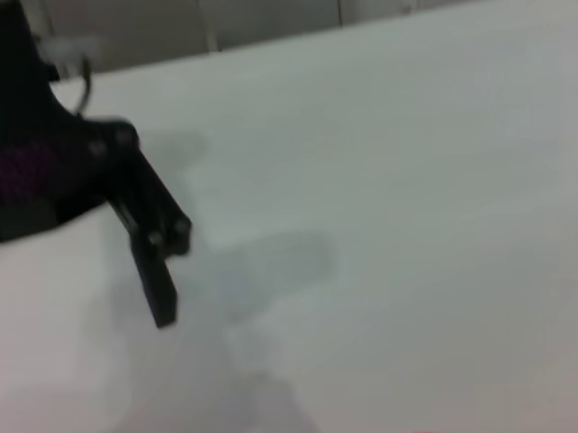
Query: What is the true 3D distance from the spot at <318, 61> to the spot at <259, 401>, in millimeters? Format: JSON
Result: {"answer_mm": 363}
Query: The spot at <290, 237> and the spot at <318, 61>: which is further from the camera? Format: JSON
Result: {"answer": "spot at <318, 61>"}
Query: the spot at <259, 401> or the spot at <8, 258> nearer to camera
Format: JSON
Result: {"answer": "spot at <259, 401>"}
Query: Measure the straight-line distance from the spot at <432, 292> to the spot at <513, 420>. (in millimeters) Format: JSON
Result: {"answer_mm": 93}
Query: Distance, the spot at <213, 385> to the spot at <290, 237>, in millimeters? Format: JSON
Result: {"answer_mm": 122}
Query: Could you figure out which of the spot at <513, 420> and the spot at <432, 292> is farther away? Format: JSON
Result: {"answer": "spot at <432, 292>"}
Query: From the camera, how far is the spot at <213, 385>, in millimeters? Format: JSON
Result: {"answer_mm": 411}
